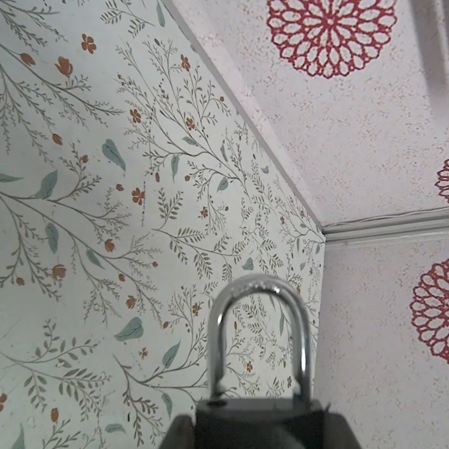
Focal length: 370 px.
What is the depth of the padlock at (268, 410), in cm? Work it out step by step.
Physical size ≈ 3.1 cm
Edge pixels: (196, 408), (324, 412)
Size in the image = √((324 - 196)² + (412 - 408)²) = 128 px
Distance from the camera = focal length × physical size / size in the image = 370 × 3.1 / 128 = 9.0 cm
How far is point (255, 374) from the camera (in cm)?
53.4
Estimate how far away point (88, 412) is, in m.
0.31
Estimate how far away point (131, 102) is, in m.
0.40
